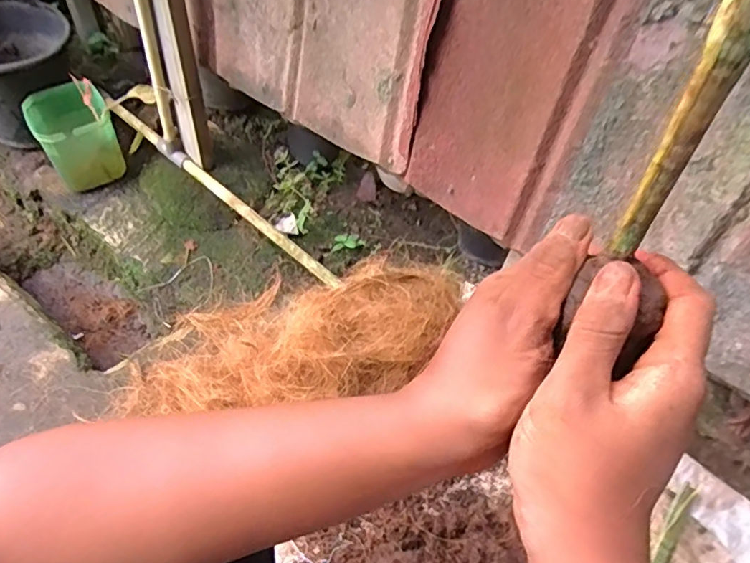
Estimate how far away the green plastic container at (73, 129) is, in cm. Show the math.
Edge pixels: (55, 86), (94, 189)
Actual span ≈ 23.3 cm
Span in pixels = sqrt((94 - 55)^2 + (189 - 86)^2) = 110 px
Focal length ≈ 540 px
Distance = focal length * actual span / span in pixels = 540 * 23.3 / 110 = 114.4 cm
